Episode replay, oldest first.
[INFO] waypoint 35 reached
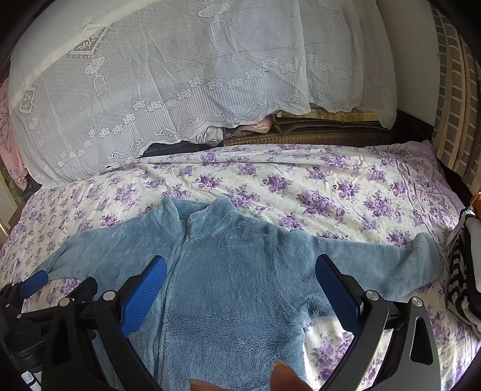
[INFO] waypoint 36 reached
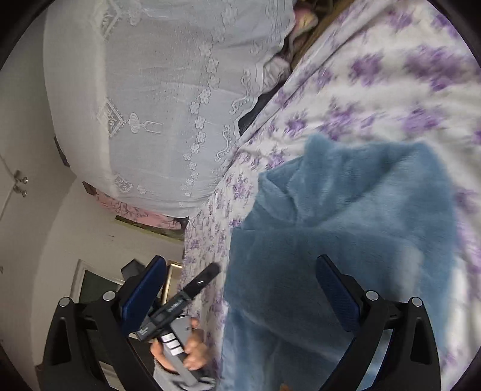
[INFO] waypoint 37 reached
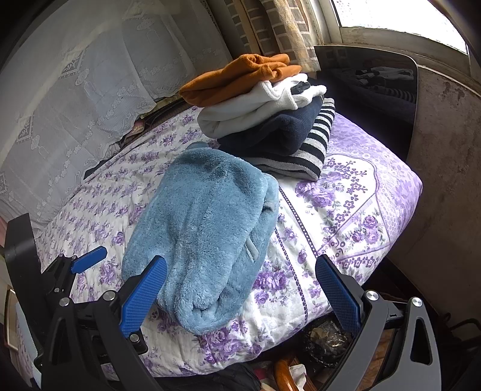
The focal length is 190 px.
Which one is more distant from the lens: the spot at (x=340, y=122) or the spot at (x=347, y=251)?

the spot at (x=340, y=122)

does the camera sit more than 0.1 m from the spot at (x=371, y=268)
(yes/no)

yes

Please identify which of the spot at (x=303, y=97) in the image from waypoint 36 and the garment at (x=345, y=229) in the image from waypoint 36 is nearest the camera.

the garment at (x=345, y=229) in the image from waypoint 36

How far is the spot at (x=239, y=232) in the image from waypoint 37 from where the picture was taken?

about 0.170 m

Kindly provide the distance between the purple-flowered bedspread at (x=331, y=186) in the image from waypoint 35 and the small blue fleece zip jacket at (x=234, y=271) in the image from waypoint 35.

about 0.270 m

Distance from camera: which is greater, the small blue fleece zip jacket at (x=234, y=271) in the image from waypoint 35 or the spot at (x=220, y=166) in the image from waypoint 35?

the spot at (x=220, y=166) in the image from waypoint 35

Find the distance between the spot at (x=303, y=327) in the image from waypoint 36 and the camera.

about 0.131 m

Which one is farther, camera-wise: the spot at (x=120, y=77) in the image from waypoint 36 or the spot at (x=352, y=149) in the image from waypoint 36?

the spot at (x=120, y=77) in the image from waypoint 36

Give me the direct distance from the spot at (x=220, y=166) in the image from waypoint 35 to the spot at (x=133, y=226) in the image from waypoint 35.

about 0.249 m

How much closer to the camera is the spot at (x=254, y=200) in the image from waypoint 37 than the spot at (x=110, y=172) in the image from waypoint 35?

0.390 m

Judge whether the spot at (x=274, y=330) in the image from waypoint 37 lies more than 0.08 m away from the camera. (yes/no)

yes

